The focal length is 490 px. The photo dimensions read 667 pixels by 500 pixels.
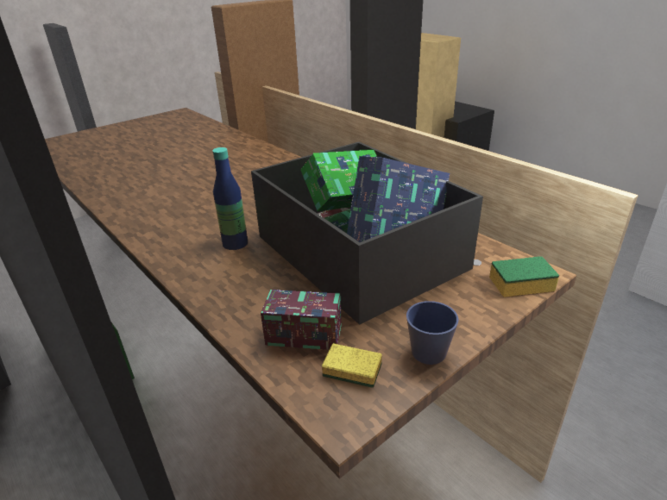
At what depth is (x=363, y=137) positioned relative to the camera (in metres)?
1.59

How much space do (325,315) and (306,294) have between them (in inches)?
2.71

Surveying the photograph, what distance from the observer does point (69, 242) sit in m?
0.29

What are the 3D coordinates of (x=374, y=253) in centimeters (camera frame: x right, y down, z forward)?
(7.1, 0.7, 82.8)

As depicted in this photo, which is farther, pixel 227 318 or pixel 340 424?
pixel 227 318

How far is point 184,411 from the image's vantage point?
185.0 cm

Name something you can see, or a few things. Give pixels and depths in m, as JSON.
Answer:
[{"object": "sponge", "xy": [523, 276], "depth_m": 0.930}, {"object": "cup", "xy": [431, 322], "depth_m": 0.828}, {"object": "box", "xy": [393, 196], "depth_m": 0.900}, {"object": "bottle", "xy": [229, 203], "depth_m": 1.061}]

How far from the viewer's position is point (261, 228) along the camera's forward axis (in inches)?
45.13

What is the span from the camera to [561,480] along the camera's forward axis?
155.7cm

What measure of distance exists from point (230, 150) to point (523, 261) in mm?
1087

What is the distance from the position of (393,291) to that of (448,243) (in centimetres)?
14.7

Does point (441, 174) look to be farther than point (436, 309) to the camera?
Yes

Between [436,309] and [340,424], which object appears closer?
[340,424]

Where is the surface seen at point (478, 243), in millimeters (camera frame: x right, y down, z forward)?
(333, -15, 1111)

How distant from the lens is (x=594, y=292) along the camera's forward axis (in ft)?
3.82

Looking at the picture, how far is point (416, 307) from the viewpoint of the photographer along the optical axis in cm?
81.0

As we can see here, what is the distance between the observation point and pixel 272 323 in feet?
2.69

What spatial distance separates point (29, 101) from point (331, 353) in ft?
2.01
